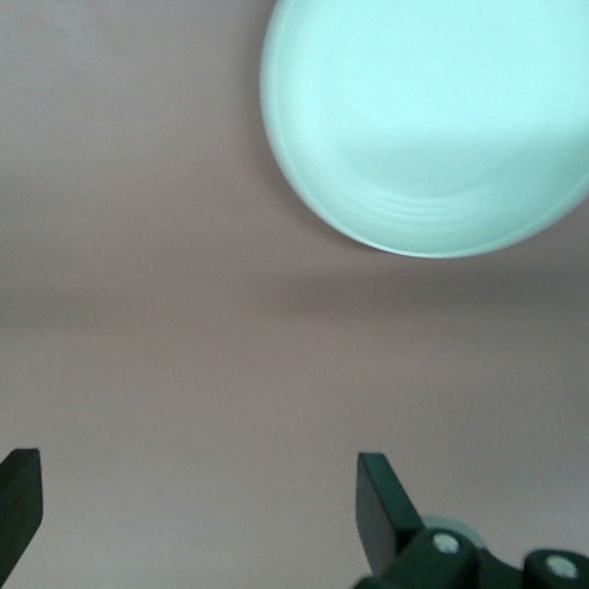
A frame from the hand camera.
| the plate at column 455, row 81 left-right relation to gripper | right |
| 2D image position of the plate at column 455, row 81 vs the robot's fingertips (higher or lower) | higher |
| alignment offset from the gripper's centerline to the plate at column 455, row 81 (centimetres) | 15 right and 16 up |
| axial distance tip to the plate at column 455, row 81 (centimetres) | 20 |
